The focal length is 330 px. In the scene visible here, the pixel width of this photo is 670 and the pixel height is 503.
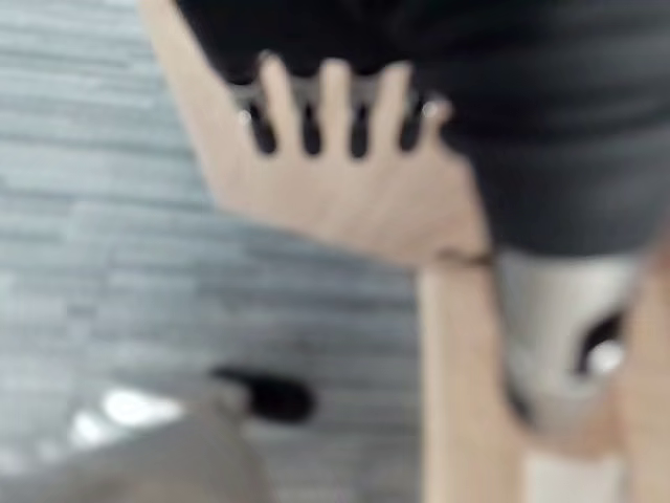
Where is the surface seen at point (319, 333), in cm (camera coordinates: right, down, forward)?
(-4.1, 11.6, 59.8)

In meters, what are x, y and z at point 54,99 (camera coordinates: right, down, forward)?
(-0.585, -0.349, 0.665)

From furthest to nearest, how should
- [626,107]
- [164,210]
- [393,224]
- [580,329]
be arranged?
[164,210] > [393,224] > [580,329] > [626,107]

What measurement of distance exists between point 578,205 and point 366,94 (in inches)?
4.18

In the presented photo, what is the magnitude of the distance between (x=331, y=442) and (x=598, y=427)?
42.2 centimetres

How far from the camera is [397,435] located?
0.57m

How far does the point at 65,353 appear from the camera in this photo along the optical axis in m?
0.53

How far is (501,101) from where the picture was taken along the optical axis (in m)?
0.07

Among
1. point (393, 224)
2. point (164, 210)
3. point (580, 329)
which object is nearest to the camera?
point (580, 329)

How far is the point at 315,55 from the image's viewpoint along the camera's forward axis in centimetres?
10.4

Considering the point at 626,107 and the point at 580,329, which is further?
the point at 580,329

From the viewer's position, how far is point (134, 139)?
665 mm

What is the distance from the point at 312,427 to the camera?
56.1cm

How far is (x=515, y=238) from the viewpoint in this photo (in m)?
0.10

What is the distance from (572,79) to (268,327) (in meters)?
0.57

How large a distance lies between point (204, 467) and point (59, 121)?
775mm

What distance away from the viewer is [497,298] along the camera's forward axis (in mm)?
123

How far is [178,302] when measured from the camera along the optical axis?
580 millimetres

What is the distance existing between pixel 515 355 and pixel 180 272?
58.7 cm

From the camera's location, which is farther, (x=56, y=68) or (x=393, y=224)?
(x=56, y=68)

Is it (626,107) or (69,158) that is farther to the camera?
(69,158)

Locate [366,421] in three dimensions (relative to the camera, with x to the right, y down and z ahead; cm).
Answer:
(4.3, 26.3, 57.2)

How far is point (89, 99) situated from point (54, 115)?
7.3 cm
